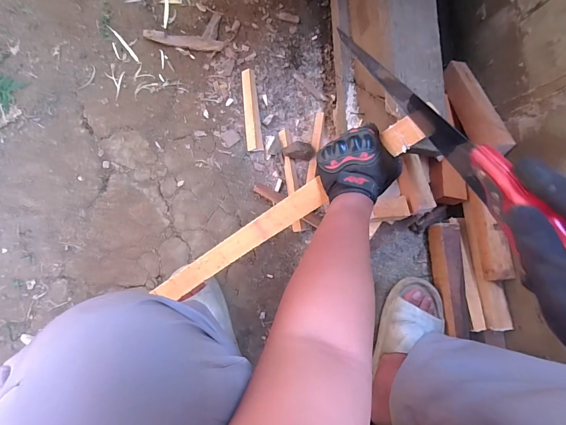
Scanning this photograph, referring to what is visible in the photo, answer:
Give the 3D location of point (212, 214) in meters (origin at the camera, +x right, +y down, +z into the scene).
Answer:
(-0.153, 0.005, 0.706)

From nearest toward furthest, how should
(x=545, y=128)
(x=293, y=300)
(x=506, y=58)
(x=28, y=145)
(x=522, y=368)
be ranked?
1. (x=293, y=300)
2. (x=522, y=368)
3. (x=545, y=128)
4. (x=506, y=58)
5. (x=28, y=145)

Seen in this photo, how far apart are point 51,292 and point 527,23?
1.03m

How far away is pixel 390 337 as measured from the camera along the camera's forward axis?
64.4 cm

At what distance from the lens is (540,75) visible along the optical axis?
55.3 centimetres

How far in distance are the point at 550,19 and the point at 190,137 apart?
0.68 m

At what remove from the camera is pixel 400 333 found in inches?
25.12

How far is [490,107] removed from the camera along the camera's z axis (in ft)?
2.14

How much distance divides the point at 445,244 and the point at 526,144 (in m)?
0.23

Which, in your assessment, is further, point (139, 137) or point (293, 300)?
point (139, 137)

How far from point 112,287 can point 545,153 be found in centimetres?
84.0

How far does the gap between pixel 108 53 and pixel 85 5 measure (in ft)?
0.35

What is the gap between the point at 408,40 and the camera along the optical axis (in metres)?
0.54

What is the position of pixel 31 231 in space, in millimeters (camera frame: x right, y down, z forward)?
(-517, 40, 673)

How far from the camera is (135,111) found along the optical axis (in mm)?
714

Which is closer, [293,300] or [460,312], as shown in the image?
[293,300]

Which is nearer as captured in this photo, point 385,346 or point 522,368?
point 522,368

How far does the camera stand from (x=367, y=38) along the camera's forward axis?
2.046 ft

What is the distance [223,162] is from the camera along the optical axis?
2.334 feet

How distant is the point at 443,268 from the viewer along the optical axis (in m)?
0.67

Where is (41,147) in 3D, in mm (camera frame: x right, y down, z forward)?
(-514, -138, 699)

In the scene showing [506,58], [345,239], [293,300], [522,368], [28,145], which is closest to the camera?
[293,300]

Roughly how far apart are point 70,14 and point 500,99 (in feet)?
3.00
